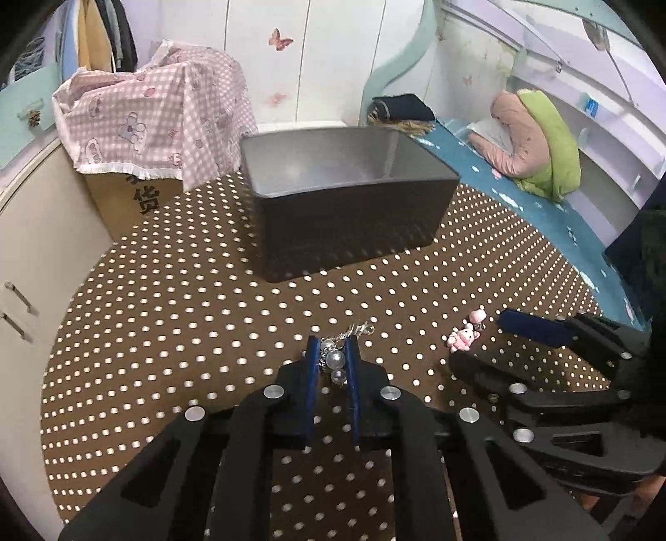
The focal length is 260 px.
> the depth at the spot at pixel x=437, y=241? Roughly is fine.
That's 8 in.
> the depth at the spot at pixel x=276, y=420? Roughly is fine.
That's 3 in.
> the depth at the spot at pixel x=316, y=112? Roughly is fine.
That's 50 in.
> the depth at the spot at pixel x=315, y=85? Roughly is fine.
That's 44 in.
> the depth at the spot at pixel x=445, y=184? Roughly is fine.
That's 6 in.
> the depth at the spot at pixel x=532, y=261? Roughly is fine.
That's 9 in.
